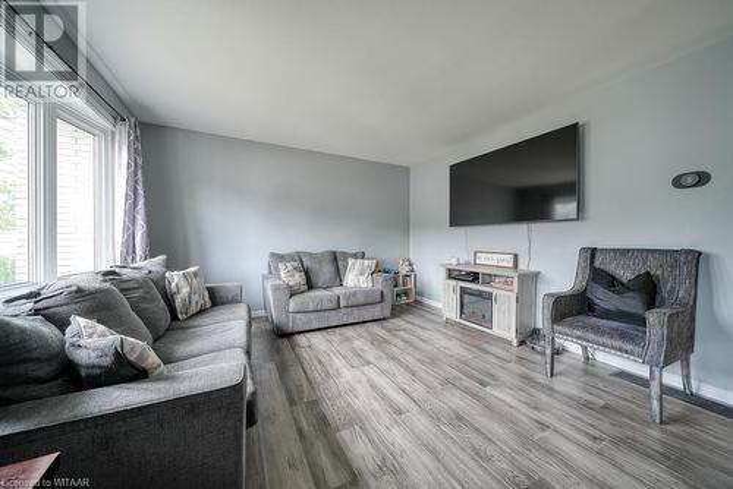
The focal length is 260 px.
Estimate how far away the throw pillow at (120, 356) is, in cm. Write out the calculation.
Opposite edges: (65, 330), (160, 371)
Actual span ~ 36.0 cm
Apparent span = sqrt((160 - 65)**2 + (371 - 330)**2) = 103 px
Depth = focal length * actual span / apparent span = 260 * 36.0 / 103 = 90.9 cm
